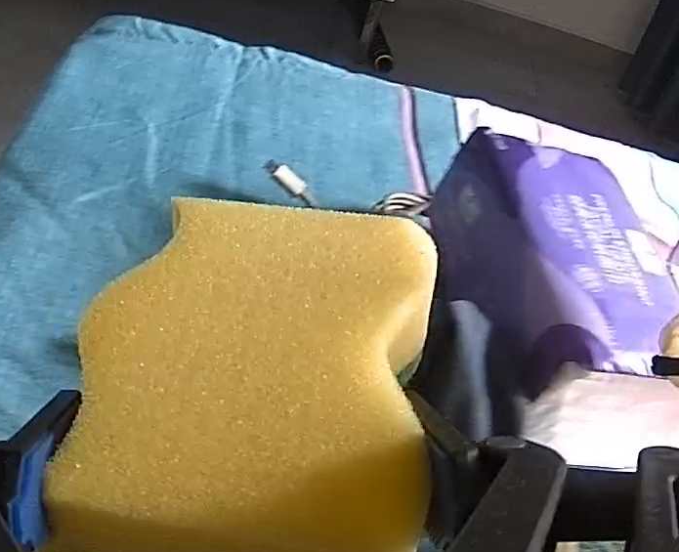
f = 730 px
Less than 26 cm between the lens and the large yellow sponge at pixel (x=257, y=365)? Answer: Yes.
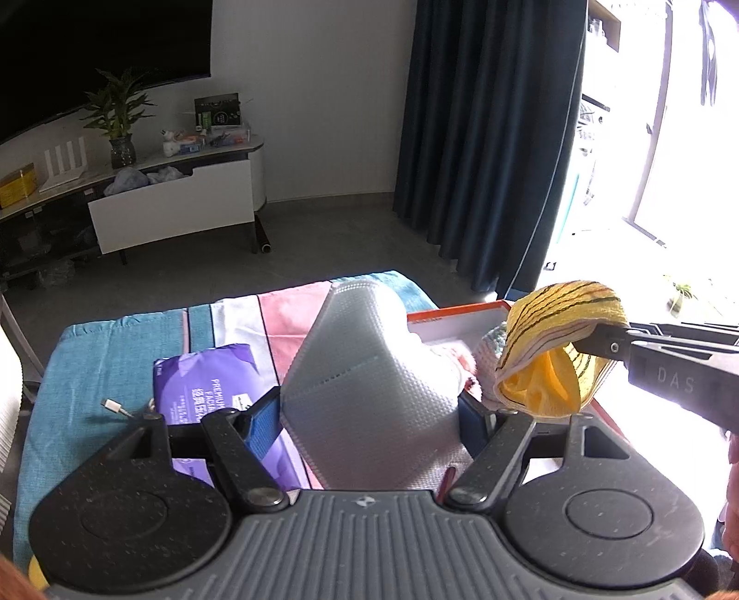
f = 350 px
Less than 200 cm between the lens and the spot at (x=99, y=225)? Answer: Yes.
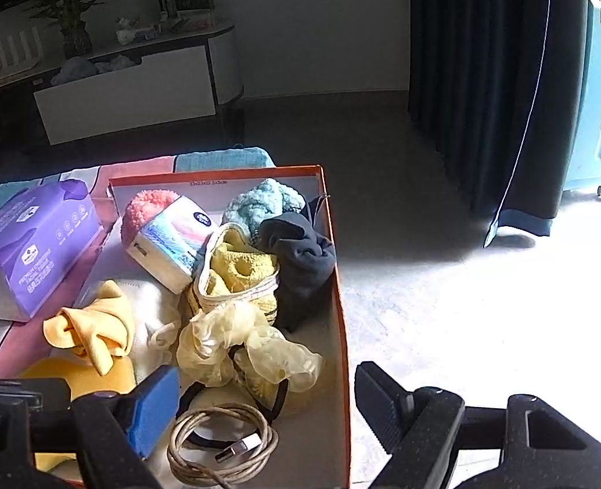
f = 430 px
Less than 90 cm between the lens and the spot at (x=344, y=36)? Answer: No.
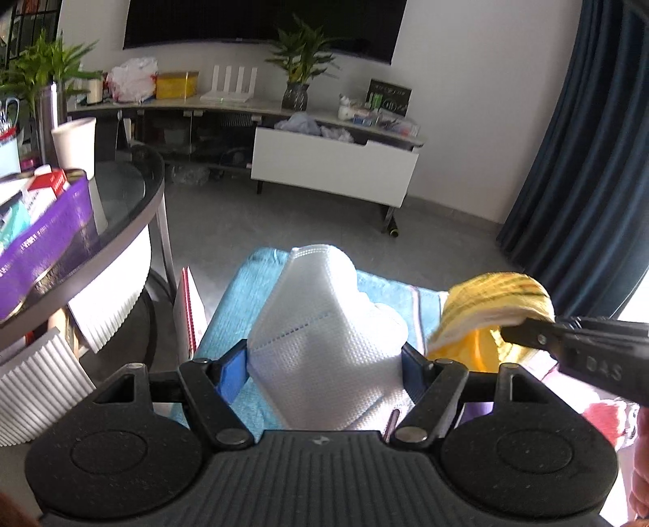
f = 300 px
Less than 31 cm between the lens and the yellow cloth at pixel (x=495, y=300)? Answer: Yes.
